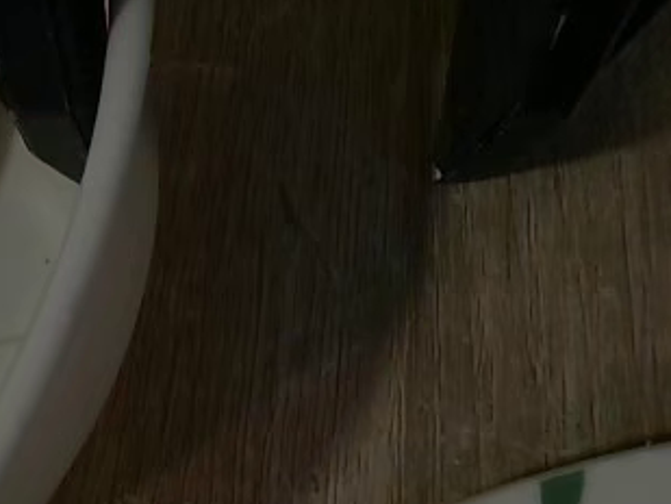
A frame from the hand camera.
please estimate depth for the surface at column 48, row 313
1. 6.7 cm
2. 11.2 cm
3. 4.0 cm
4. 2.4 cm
1. 6.7 cm
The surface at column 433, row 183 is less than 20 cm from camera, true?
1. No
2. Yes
2. Yes
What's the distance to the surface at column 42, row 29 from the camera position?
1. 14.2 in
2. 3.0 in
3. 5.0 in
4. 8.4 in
2. 3.0 in
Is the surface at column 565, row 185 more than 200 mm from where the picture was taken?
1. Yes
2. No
2. No
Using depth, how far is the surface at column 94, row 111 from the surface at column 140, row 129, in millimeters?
12 mm
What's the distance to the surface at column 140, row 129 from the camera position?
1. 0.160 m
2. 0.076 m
2. 0.076 m
